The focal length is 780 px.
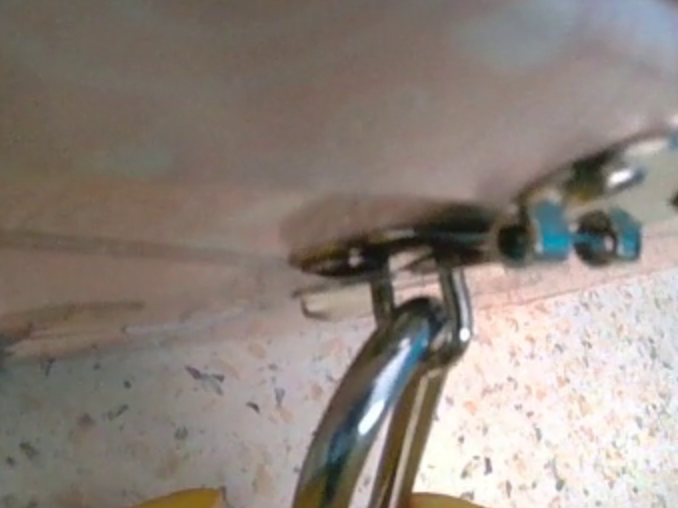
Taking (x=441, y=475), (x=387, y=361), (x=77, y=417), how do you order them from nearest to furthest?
1. (x=387, y=361)
2. (x=77, y=417)
3. (x=441, y=475)

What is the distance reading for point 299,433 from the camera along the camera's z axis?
12.2 centimetres

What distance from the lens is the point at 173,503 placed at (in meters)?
0.084

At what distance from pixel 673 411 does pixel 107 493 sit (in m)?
0.165

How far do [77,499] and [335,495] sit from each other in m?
0.050

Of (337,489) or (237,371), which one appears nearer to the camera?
(337,489)

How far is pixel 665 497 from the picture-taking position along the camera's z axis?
0.642 ft

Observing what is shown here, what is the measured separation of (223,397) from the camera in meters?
0.114

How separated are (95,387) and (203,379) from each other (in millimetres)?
17

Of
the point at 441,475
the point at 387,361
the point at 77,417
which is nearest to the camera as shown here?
the point at 387,361

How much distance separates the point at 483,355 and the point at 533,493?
29 millimetres

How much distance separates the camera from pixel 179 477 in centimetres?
10.6

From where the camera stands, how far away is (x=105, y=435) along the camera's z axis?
0.100m

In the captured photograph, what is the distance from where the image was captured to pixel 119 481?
0.100 metres

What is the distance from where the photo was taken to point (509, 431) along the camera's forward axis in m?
0.160

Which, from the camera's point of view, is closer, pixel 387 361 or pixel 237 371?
pixel 387 361

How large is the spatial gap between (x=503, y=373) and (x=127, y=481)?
0.293ft

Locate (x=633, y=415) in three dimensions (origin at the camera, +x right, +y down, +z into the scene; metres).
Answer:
(0.073, 0.040, 0.196)

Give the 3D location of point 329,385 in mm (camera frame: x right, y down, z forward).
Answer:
(-2, 22, 130)

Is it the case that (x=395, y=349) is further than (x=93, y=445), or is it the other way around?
(x=93, y=445)

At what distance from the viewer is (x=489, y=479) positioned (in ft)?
0.497

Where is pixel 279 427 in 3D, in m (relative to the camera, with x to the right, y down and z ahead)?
(-0.009, 0.027, 0.120)
